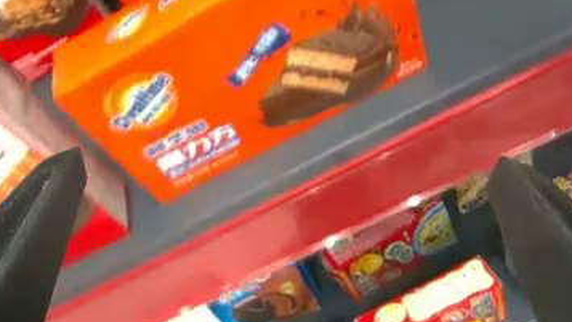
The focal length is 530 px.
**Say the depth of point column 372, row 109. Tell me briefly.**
Close to 0.291 m.

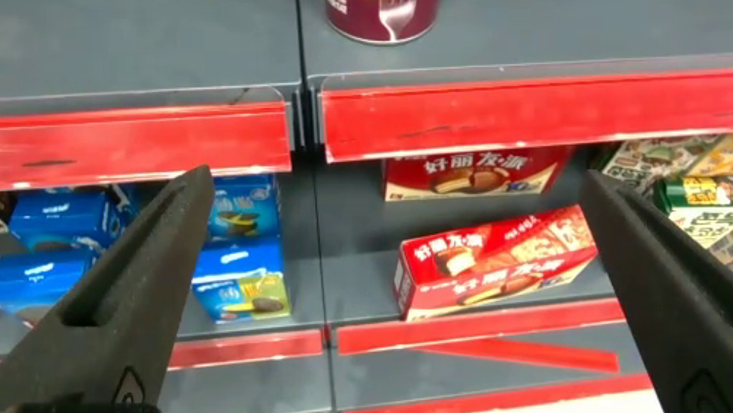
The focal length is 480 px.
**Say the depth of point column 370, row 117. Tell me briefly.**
Close to 0.246 m.

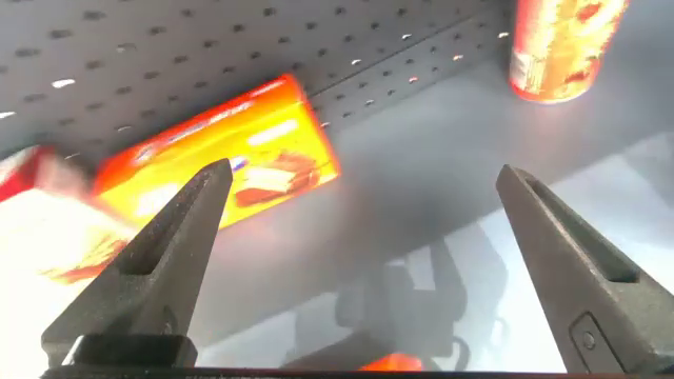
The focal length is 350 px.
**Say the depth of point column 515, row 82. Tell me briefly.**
Close to 0.307 m.

